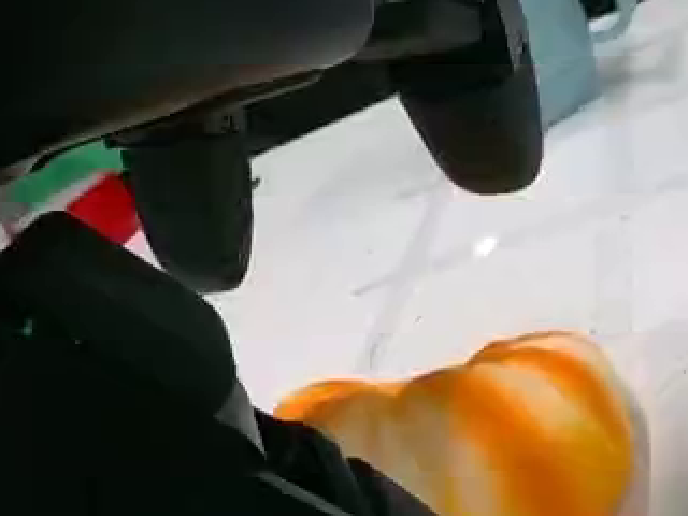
**Question:** how far pixel column 669, row 164 from pixel column 605, row 385
In cm, please. Digits only.
**Answer:** 16.0

**Question:** Estimate how far from the lens pixel column 605, row 385 is. In cm, please. Digits only.
**Answer:** 18.1

**Question:** Distance between pixel column 577, row 134 and pixel column 545, row 484 please
In cm, please. Digits only.
**Answer:** 25.9

**Question:** How much is the distance from pixel column 641, row 198 to pixel column 476, row 284? In cm, please. Digits only.
**Answer:** 6.7

**Question:** What's the camera depth reading for pixel column 641, row 198? In cm, please. Digits only.
**Answer:** 30.0

**Question:** Which lies at a shorter distance from the camera: pixel column 476, row 284 or pixel column 545, row 484?
**Answer:** pixel column 545, row 484

**Question:** Could you figure out which of pixel column 577, row 134 and pixel column 650, row 256 is farther away?
**Answer:** pixel column 577, row 134

